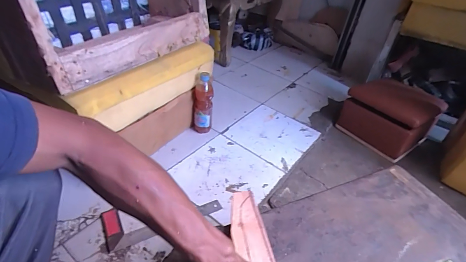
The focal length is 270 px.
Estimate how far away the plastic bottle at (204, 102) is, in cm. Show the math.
Opposite edges: (205, 72), (201, 133)
True size ~ 22.2 cm
Size in pixels = sqrt((205 - 201)**2 + (133 - 72)**2) = 61 px
Distance = focal length * true size / size in pixels = 270 * 22.2 / 61 = 98.3 cm
